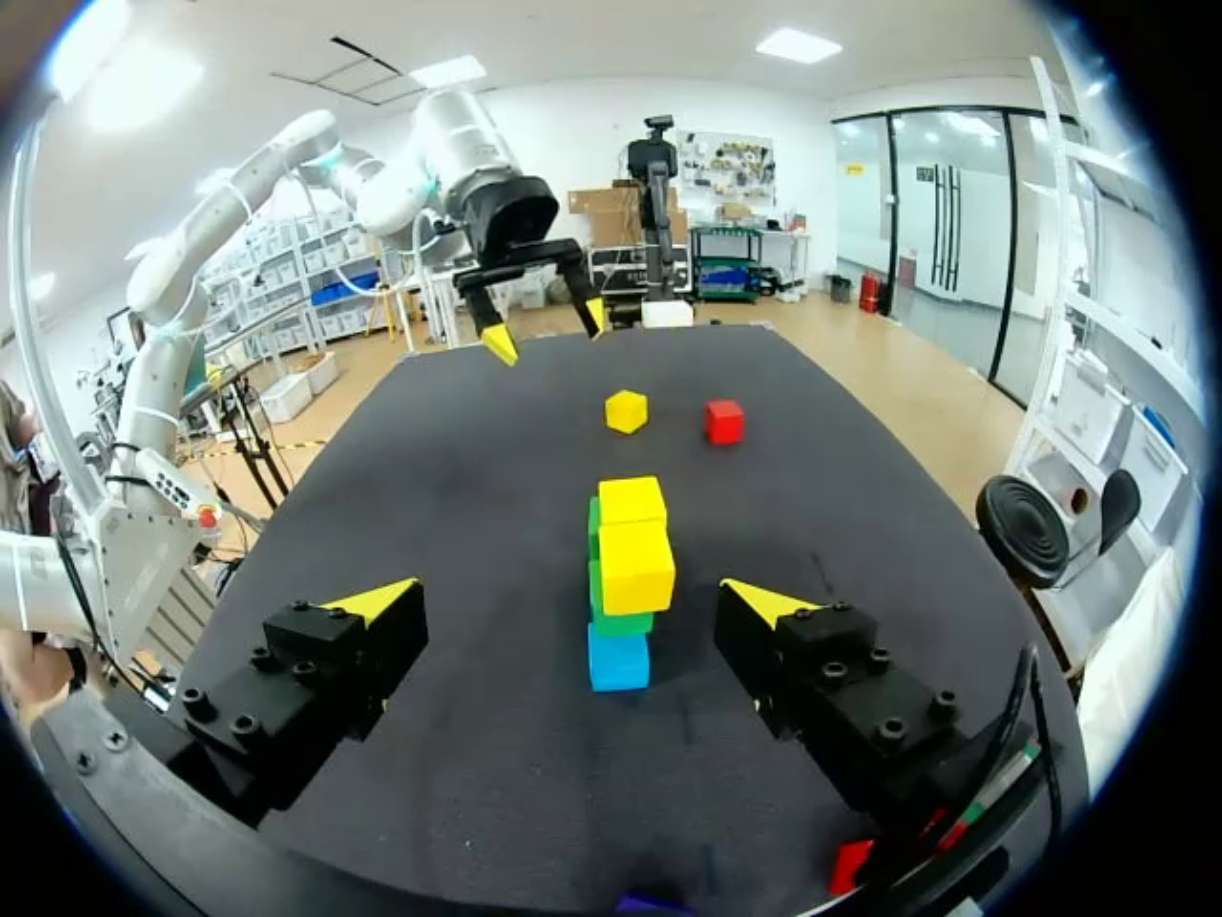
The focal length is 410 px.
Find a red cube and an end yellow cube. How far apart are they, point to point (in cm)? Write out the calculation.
Red cube: pixel (722, 415), depth ≈ 36.8 cm
End yellow cube: pixel (625, 497), depth ≈ 19.4 cm
Offset in the image plane ≈ 12.3 cm
Depth offset = 36.8 - 19.4 = 17.4 cm
Straight-line distance = √(offset in the image plane² + depth offset²) = √(12.3² + 17.4²) = 21.3 cm
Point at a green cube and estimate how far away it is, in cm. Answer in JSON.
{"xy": [608, 625], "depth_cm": 18.6}
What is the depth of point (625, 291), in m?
3.502
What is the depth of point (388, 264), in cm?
351.7
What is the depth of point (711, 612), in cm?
22.7
